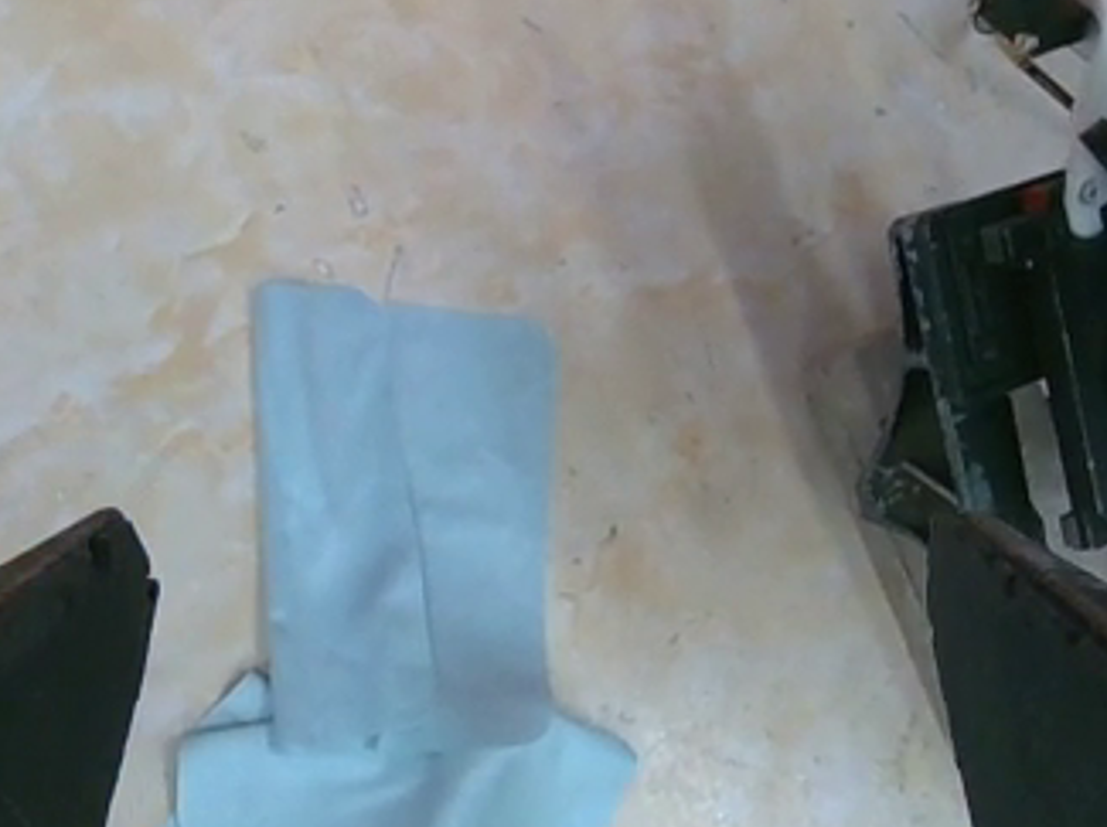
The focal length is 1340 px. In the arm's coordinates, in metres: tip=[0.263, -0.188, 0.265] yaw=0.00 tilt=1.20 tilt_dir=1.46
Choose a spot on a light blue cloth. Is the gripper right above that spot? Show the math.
Light blue cloth: pixel (403, 733)
Spot straight below the gripper: (318, 705)
Offset right in the image ~ 0.024 m
Offset up in the image ~ -0.007 m
Image right, in the arm's axes = (cos(yaw), sin(yaw)) = (cos(0.00), sin(0.00)) = (1.000, 0.000)
Image up, in the arm's axes = (-sin(yaw), cos(yaw)) = (0.000, 1.000)
Move = offset right * image right + offset up * image up = 0.024 * (1.000, 0.000) + (-0.007) * (0.000, 1.000) = (0.024, -0.007) m
New position = tip + move = (0.263, -0.188) + (0.024, -0.007) = (0.287, -0.195) m
Length of the move = sqrt(0.024**2 + (-0.007)**2) = 0.025 m
Lined up (within 0.02 m)? 0.025 >= 0.02, so no
